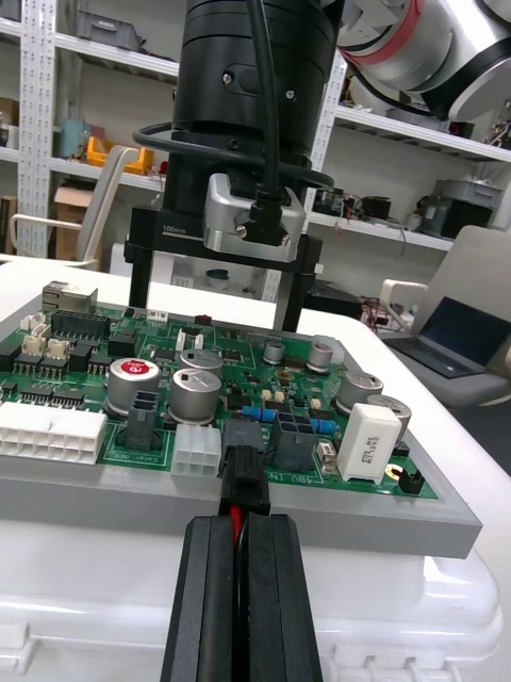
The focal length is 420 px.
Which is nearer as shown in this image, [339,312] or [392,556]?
[392,556]

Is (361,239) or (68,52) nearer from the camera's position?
(68,52)

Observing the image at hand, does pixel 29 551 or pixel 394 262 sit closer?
pixel 29 551

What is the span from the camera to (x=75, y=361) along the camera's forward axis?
17.7 cm

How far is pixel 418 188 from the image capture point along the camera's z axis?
284.8 cm

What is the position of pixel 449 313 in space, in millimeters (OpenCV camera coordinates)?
(825, -107, 1735)

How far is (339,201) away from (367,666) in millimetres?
2636

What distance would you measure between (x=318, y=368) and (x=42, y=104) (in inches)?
99.20

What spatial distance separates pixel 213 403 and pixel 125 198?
8.656 feet

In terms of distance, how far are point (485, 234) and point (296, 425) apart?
72.32 inches

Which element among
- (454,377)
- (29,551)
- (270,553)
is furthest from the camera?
(454,377)

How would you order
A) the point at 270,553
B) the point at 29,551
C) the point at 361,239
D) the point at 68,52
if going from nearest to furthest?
1. the point at 270,553
2. the point at 29,551
3. the point at 68,52
4. the point at 361,239

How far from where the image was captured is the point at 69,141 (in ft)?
7.693

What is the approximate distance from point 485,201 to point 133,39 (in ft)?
7.143

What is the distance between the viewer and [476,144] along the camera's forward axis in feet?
7.880

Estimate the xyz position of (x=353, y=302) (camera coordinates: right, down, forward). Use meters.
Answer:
(0.688, -0.252, 2.820)

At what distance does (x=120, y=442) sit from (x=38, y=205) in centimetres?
257.7

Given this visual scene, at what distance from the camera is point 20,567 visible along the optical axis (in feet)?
0.406

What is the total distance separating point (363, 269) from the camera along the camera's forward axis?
3022 millimetres

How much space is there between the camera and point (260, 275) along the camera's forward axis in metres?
2.880

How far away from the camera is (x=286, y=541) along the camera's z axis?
0.307 feet

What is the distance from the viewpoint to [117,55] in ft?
6.782

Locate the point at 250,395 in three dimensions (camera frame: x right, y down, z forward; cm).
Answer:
(-0.1, 2.5, 18.9)
